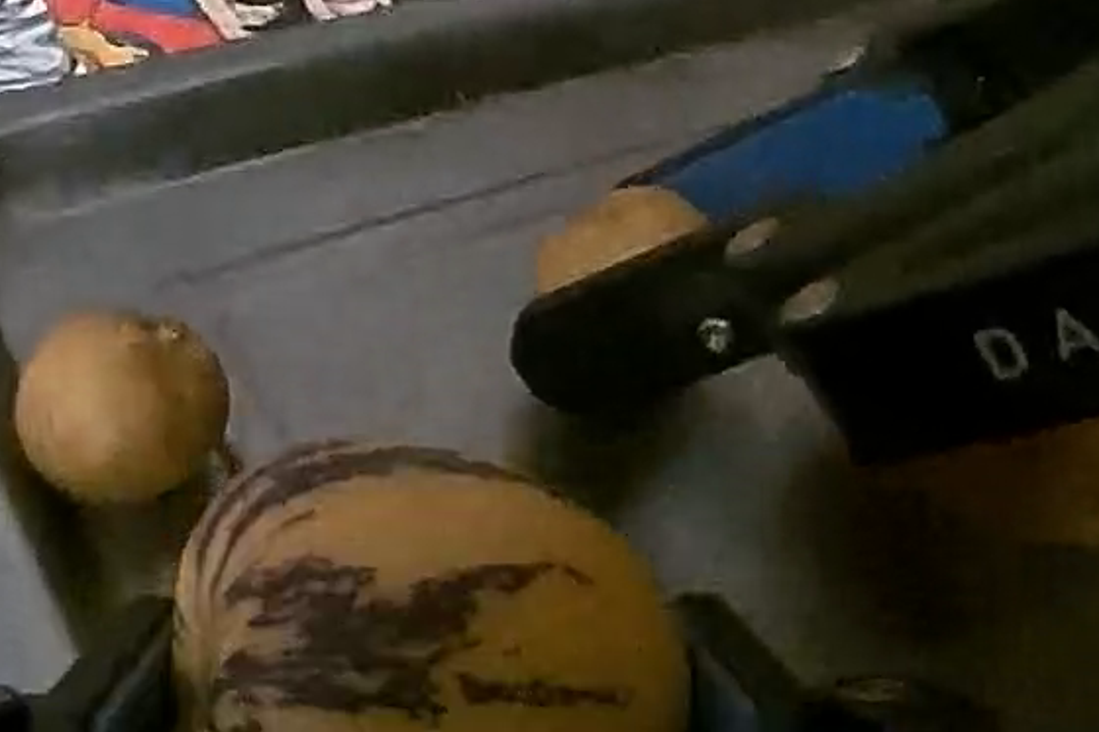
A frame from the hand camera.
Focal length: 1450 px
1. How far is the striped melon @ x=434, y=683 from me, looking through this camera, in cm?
Roughly 11.3 cm
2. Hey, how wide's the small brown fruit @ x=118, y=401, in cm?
Roughly 2.9 cm
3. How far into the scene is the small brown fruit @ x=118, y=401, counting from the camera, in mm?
Roughly 189 mm
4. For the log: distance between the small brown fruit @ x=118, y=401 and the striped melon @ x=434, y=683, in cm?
Roughly 8.7 cm
